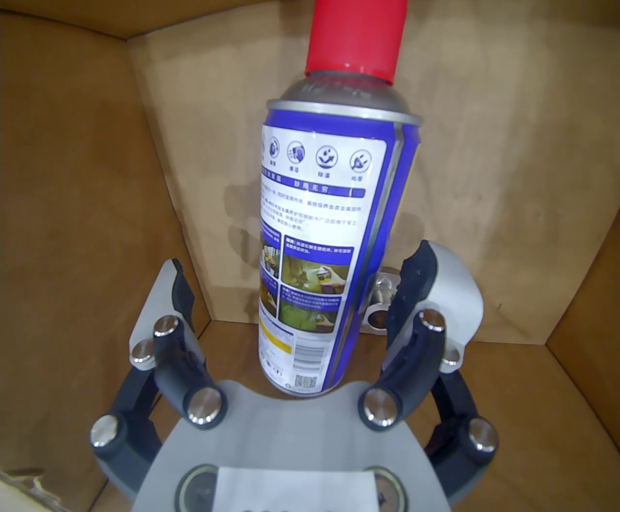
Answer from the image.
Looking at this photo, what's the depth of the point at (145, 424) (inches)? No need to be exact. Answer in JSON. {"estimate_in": 3}
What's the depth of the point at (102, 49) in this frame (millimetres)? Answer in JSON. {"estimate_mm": 106}
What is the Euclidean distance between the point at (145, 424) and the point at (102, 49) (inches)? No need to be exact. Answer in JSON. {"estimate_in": 7}
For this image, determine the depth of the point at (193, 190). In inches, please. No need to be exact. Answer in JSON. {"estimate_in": 6}
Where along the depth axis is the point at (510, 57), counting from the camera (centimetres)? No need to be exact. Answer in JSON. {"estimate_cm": 9}
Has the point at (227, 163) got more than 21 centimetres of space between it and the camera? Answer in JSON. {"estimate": false}
